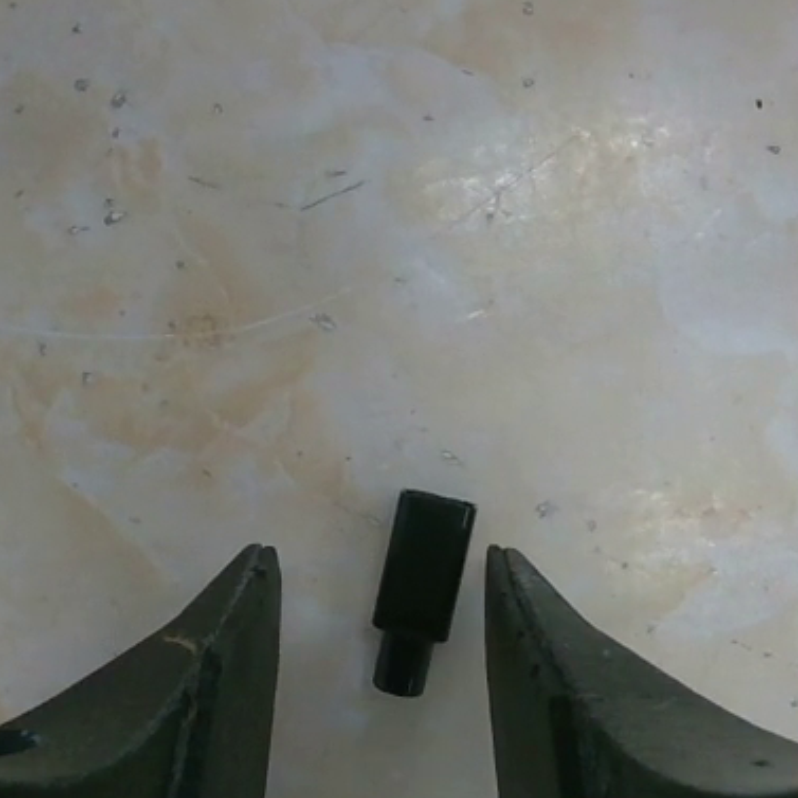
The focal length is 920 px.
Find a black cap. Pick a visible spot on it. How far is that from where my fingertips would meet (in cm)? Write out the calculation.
Where the fingertips would meet: pixel (383, 576), depth ≈ 14.9 cm
Black cap: pixel (422, 591), depth ≈ 15.5 cm
Forward = object depth − fingertip depth = 15.5 − 14.9 = 0.6 cm
Right of the fingertips ≈ 0.7 cm
Down from the fingertips ≈ 0.3 cm
Total distance = √(forward² + right² + down²) = √(0.6² + 0.7² + 0.3²) = 1.0 cm
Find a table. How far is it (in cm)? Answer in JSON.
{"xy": [784, 267], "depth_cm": 15.3}
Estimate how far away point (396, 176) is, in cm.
15.9
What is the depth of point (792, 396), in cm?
15.3
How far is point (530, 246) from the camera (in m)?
0.157
